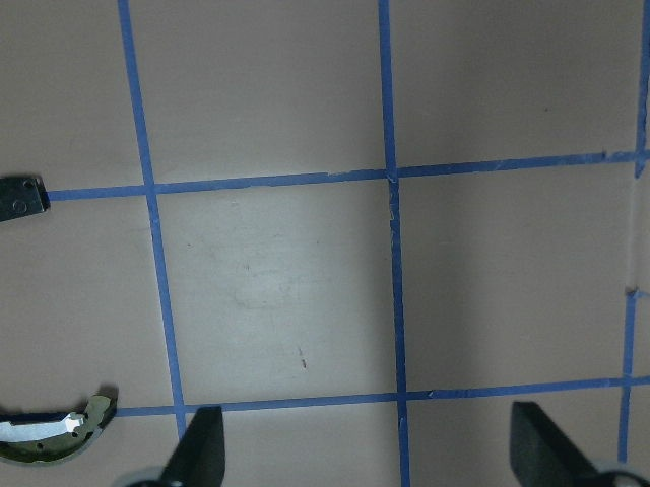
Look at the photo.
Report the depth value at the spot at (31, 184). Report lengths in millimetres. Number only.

457

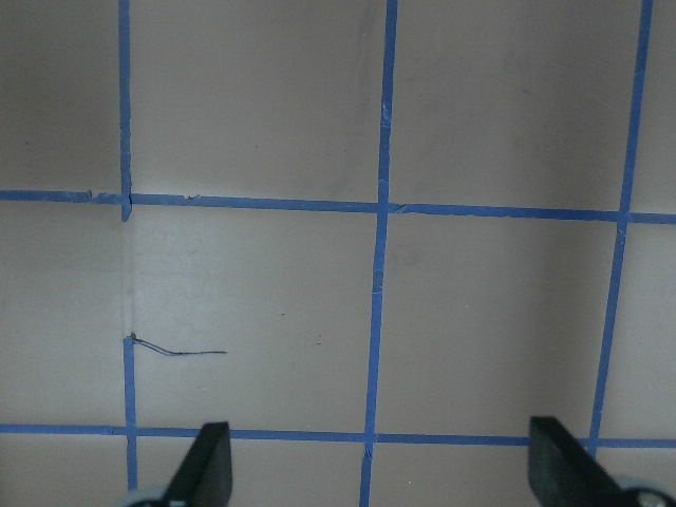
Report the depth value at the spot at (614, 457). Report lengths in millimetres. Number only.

525

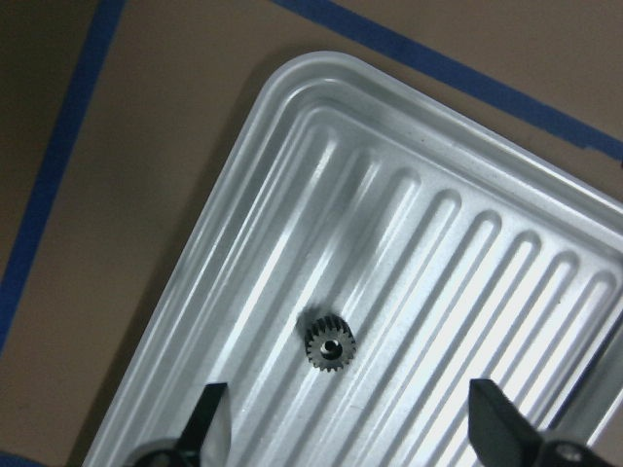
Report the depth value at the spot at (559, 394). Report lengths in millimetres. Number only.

208

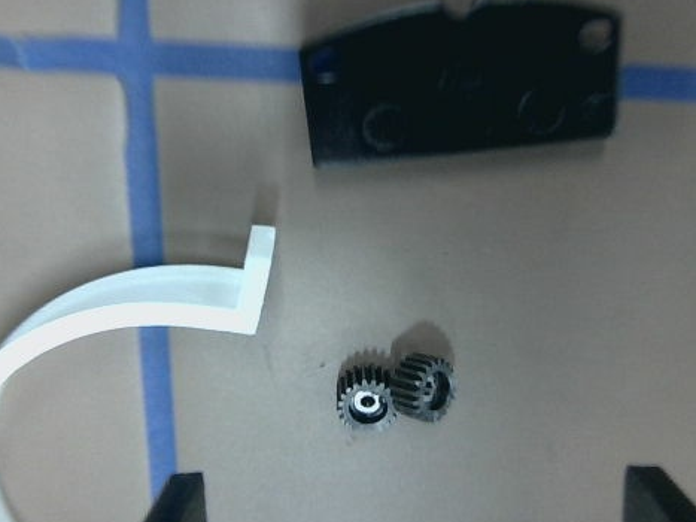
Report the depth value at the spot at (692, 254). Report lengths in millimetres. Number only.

226

